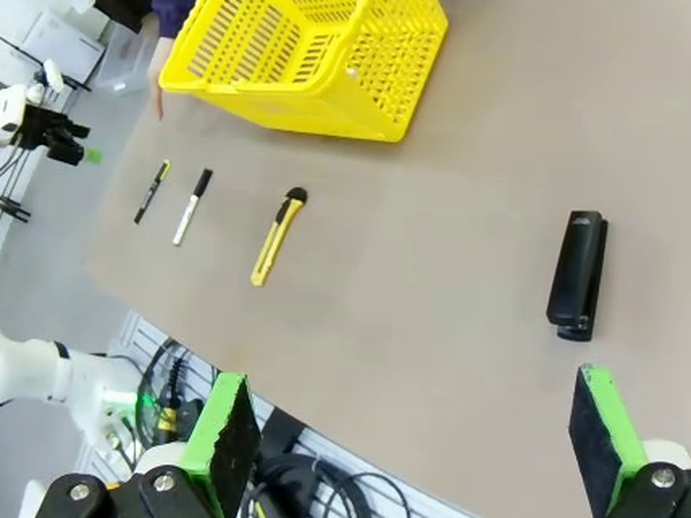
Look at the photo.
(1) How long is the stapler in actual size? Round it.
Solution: 12 centimeters
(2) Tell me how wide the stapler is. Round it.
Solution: 4 centimeters
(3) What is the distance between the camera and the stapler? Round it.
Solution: 50 centimeters
